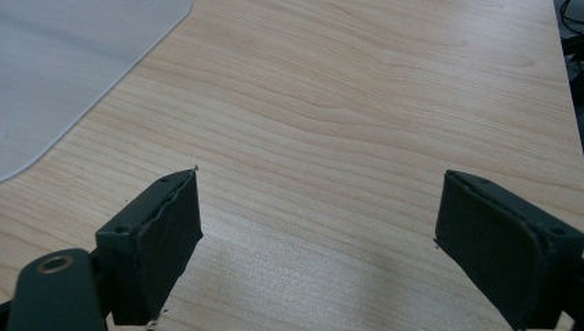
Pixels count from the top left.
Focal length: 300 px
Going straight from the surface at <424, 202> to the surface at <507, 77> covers 11cm.
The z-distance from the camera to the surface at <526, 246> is 6cm.
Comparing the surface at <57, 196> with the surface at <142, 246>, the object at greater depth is the surface at <57, 196>.
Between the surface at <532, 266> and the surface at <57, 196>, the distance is 16cm.
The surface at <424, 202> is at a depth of 13cm.
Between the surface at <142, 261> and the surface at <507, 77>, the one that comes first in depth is the surface at <142, 261>.
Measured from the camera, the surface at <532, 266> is 6cm away.
